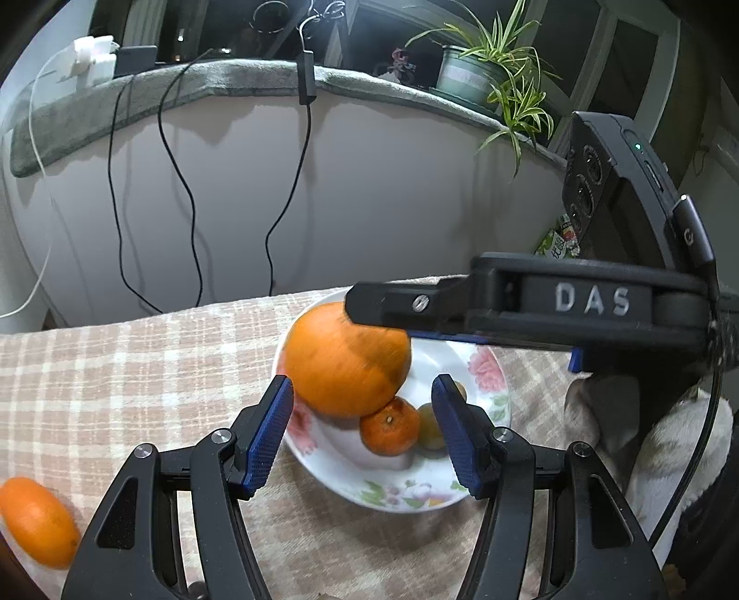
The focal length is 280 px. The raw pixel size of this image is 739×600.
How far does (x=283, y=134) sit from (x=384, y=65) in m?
0.85

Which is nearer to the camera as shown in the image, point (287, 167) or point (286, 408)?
point (286, 408)

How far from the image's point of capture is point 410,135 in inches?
13.75

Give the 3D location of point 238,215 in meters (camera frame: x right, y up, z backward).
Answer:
(-0.172, 0.125, -0.348)

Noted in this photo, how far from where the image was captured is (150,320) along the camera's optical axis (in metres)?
0.19

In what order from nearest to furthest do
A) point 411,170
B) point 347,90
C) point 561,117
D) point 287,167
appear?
point 347,90
point 287,167
point 411,170
point 561,117

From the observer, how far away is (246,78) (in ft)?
0.69

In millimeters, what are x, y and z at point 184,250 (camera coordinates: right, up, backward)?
(-259, 82, -346)

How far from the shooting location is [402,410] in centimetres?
16.3

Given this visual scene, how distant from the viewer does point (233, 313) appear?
0.22 m

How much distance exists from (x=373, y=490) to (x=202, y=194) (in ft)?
1.20

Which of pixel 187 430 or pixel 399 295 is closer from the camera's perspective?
pixel 399 295

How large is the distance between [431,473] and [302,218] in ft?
1.19

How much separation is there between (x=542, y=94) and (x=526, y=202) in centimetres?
33.1

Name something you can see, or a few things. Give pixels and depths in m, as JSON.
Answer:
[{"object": "checked cloth", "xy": [139, 369], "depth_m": 0.163}, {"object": "orange", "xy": [347, 365], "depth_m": 0.139}, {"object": "plate", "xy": [402, 489], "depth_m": 0.141}, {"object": "potted plant", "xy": [476, 74], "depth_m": 0.332}]

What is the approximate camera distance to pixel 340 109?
11.29 inches

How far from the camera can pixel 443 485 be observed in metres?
0.15

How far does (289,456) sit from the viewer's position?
0.16 metres
